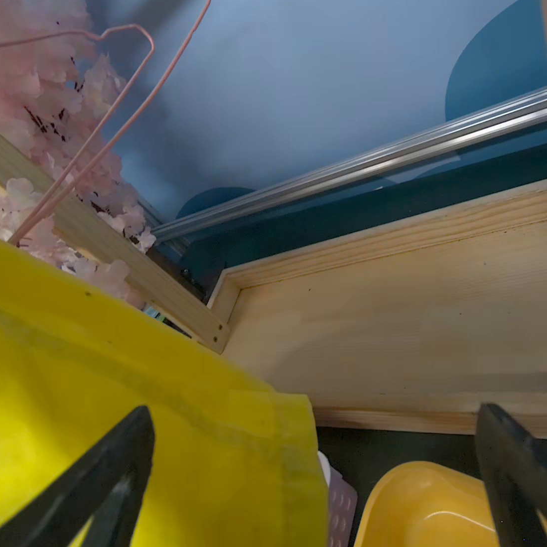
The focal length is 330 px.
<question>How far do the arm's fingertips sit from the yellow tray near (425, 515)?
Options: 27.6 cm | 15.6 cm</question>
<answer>27.6 cm</answer>
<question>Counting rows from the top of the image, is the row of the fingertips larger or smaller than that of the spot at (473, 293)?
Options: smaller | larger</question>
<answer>larger</answer>
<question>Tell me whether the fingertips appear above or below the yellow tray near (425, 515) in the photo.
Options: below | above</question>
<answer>above</answer>
